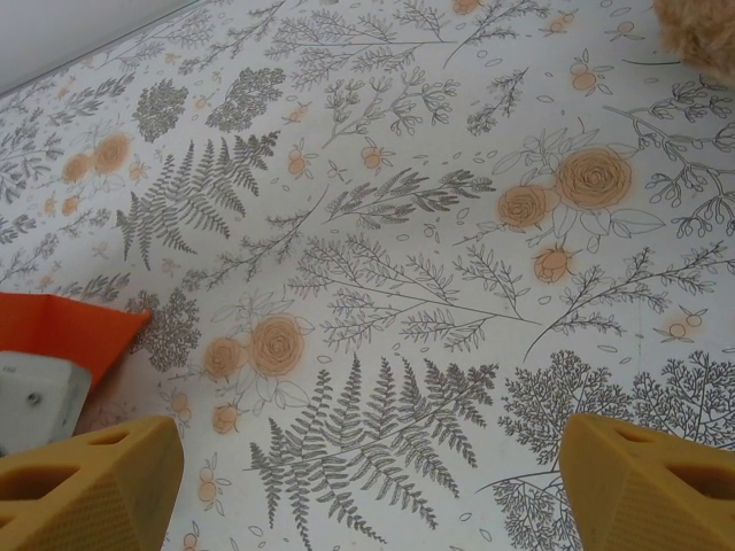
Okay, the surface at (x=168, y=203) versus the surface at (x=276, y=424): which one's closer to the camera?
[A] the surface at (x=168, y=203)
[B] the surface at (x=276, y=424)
[B] the surface at (x=276, y=424)
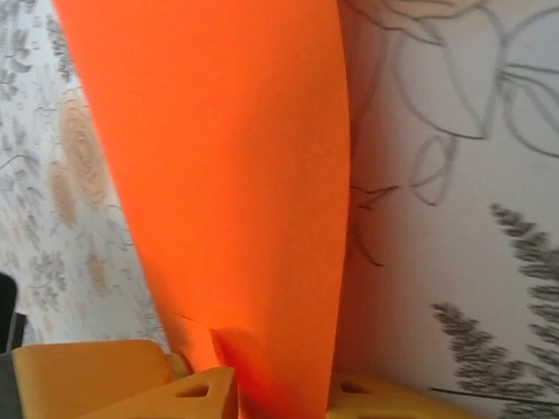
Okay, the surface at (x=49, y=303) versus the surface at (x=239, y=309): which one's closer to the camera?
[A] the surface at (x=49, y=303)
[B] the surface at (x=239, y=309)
[B] the surface at (x=239, y=309)
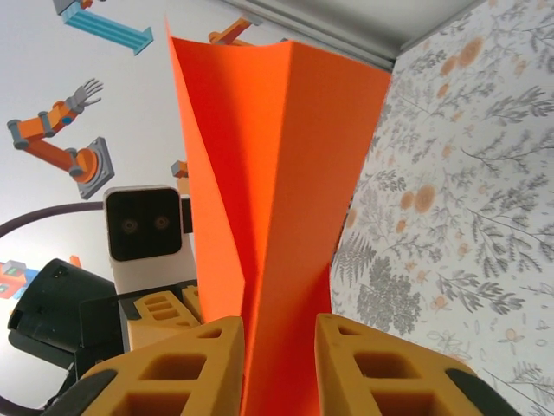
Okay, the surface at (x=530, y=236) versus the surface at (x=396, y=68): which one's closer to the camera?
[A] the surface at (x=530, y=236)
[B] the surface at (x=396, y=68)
[A] the surface at (x=530, y=236)
